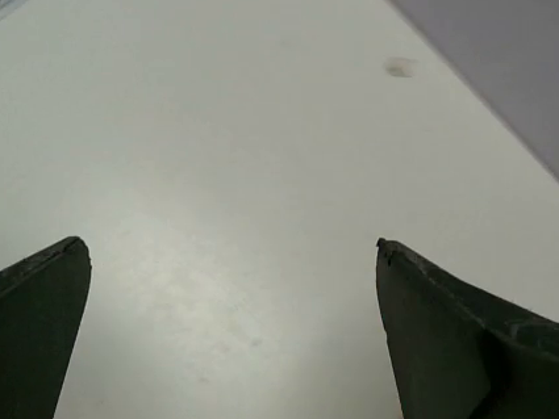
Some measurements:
range to the spot at (408, 121): 20.3 inches
direct distance the spot at (317, 255)–the spot at (353, 28): 9.1 inches
camera depth of the spot at (192, 217): 16.3 inches
range the spot at (243, 146) to the spot at (408, 121): 7.0 inches
the spot at (243, 146) depth value: 17.4 inches
camera range gap the spot at (317, 255) over the spot at (50, 373): 13.0 inches
dist the spot at (287, 353) to the spot at (50, 373): 12.6 inches
the spot at (287, 353) depth (from camera): 16.7 inches
